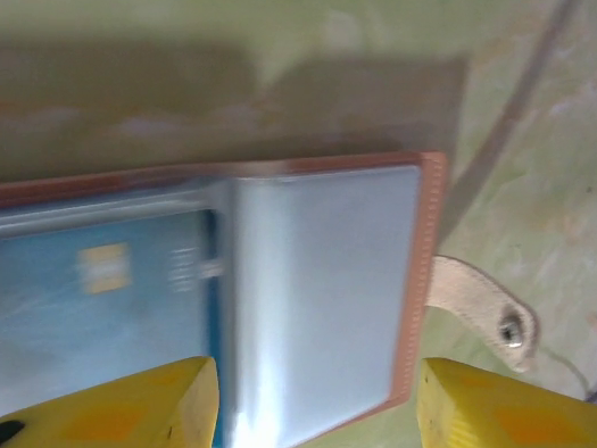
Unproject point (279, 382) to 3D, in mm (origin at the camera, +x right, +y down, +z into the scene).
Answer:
(-6, 49, 139)

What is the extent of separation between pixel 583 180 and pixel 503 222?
68mm

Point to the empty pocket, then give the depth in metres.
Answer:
[323, 281], 0.134 metres

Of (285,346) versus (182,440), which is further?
(285,346)

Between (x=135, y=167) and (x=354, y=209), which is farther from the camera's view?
(x=354, y=209)

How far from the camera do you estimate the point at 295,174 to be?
0.390ft

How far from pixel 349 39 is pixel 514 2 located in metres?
0.076

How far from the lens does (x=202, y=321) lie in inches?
4.51

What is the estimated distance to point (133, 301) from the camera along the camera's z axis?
0.337 ft

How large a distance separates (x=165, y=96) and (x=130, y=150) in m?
0.015

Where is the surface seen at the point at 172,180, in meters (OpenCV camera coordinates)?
(-0.031, -0.011, 0.111)

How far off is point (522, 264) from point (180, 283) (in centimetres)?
18.3

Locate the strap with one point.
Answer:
(482,306)

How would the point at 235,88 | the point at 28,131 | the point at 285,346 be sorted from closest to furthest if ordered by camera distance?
the point at 28,131 → the point at 235,88 → the point at 285,346

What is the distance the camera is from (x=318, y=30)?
4.72 inches

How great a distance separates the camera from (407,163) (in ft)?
0.455

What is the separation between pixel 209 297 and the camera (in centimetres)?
11.3

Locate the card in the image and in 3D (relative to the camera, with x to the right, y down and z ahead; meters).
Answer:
(84,281), at (-0.045, 0.012, 0.096)

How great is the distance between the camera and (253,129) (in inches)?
4.72

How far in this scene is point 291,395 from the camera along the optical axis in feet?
0.471
